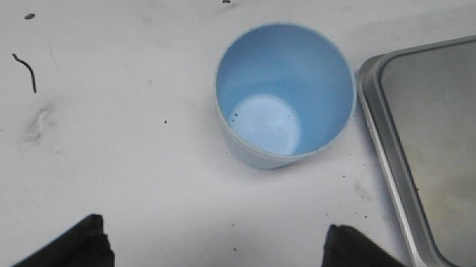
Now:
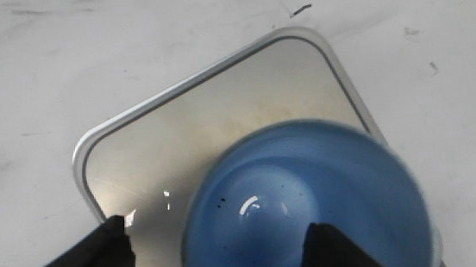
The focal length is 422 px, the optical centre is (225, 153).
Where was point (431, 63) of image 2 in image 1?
out of view
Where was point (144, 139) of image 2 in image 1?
[427, 66]
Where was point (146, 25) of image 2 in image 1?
[414, 8]
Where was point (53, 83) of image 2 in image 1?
[341, 27]
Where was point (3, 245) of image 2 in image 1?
[281, 123]
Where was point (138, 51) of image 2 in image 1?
[405, 22]
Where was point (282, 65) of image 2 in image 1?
out of view
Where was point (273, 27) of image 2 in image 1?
out of view
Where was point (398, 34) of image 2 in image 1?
out of view
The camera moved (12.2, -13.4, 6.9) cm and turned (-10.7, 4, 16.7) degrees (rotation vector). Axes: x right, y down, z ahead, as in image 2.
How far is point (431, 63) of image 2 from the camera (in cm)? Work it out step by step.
In image 1: out of view, so can't triangulate
Depth ≈ 25.6 cm
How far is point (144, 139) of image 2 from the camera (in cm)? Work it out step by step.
In image 1: (427, 66)
Lens distortion: small
Corrected for the turn = (427, 66) rotated by (10.7, -4, -16.7) degrees = (359, -70)
Parallax in x = 359 − 144 = 215 px
Pixels from centre = 359 − 225 = 134 px
Depth = (focal length × move right − pixels from centre × move ahead) / parallax = (422 × 12.2 − 134 × 6.9) / 215 = (5148.4 − 924.6) / 215 = 4223.8 / 215 = 19.6 cm
